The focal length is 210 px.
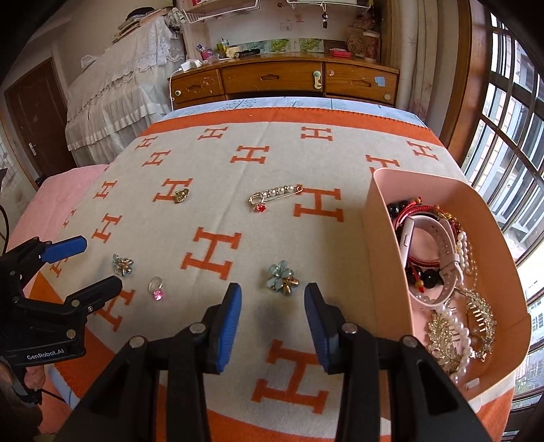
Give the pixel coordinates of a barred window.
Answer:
(510, 163)

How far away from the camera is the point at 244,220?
0.189m

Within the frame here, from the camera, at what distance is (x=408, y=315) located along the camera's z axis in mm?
80

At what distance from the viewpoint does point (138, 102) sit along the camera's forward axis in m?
0.855

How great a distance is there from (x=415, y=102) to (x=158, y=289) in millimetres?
1072

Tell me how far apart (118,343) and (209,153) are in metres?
0.260

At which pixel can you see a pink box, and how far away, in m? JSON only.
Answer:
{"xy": [380, 238], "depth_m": 0.127}

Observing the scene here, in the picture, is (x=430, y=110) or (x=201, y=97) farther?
(x=201, y=97)

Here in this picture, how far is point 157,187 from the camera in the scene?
0.240m

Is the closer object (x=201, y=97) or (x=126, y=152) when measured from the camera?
(x=126, y=152)

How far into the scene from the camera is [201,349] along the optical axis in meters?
0.067

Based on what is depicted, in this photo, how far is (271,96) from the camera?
0.860 metres

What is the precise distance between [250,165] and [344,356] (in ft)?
0.741

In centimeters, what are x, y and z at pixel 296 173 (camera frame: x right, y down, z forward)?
(2.7, -6.8, 22.3)

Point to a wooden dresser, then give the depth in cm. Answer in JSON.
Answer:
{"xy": [282, 82], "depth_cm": 77.2}

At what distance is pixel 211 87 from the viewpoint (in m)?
0.844

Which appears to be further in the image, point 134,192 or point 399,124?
point 399,124

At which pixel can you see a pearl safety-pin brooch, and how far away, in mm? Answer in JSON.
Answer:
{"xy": [273, 196], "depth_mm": 204}

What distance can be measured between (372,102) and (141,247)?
1.006 meters

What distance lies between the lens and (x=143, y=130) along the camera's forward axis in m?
1.011

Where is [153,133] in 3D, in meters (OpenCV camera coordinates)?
(-0.276, -0.232, 0.381)
